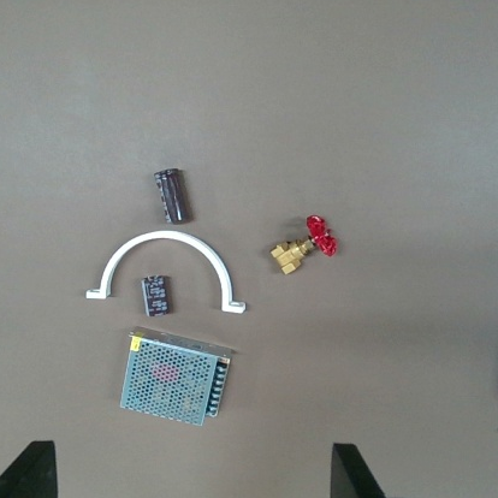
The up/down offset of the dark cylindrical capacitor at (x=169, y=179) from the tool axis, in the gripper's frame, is 160 millimeters up.
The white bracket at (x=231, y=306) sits 412 millimeters from the gripper's fingertips.
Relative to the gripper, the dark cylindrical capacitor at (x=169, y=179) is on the left.
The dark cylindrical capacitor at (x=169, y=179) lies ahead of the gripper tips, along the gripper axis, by 397 millimeters.
